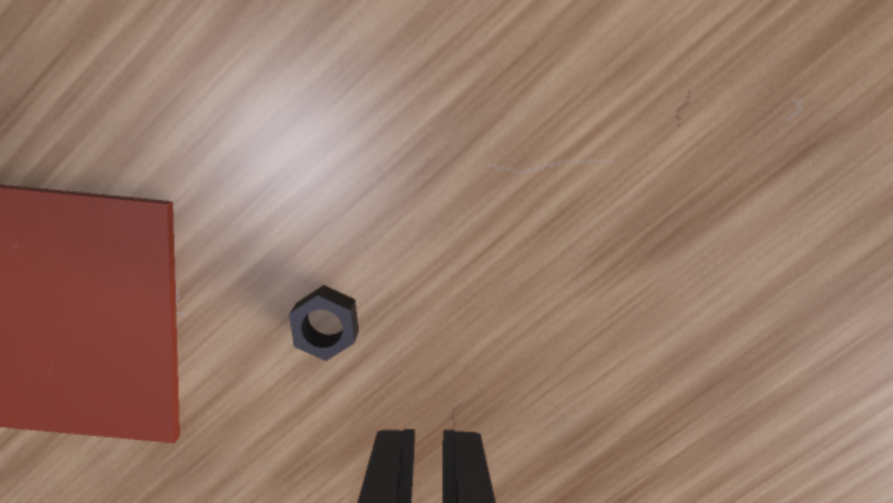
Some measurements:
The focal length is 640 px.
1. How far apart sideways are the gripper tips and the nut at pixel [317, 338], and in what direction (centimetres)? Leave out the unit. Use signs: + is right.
-2.4
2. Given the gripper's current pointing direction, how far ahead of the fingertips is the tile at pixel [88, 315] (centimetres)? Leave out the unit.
2.9
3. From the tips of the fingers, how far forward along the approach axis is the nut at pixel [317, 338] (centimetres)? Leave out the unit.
2.8
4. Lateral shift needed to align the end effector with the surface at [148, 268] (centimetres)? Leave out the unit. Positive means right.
-5.9
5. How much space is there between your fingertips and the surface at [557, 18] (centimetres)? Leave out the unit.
8.1
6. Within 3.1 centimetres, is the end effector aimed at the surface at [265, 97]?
nope
